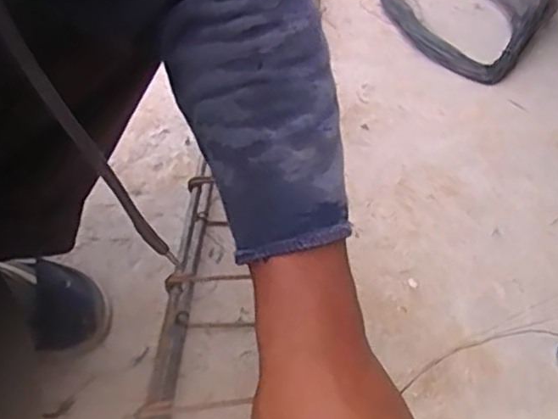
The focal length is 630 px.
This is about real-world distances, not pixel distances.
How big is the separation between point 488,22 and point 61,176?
0.887 metres

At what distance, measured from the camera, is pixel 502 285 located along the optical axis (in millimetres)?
644

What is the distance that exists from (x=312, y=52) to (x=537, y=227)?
465 millimetres

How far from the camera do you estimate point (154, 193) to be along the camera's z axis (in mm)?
788

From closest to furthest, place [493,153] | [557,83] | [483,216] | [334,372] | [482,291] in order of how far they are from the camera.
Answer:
[334,372] < [482,291] < [483,216] < [493,153] < [557,83]

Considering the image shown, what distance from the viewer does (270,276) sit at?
344 mm

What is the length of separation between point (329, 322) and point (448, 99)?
2.254 feet

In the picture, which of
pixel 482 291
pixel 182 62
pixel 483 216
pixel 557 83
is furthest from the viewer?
pixel 557 83

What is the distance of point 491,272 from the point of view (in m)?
0.661

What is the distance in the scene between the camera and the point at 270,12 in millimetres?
348

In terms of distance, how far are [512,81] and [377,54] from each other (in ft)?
0.793

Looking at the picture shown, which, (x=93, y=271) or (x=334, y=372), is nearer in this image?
(x=334, y=372)

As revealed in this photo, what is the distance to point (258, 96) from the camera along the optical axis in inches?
13.89

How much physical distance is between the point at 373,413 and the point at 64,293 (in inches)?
14.93

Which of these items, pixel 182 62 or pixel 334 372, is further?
pixel 182 62

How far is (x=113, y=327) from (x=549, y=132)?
25.19 inches

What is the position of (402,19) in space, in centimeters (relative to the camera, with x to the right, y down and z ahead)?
(22.0, -33.8, 109.8)

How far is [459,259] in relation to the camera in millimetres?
682

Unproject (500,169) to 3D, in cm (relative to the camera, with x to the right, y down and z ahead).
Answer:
(29.5, -5.4, 80.3)

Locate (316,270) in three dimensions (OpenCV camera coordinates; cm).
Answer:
(2.1, 3.4, 34.5)

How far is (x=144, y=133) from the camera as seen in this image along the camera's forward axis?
86.7 centimetres

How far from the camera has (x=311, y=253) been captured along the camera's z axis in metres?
0.343

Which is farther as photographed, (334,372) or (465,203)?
(465,203)
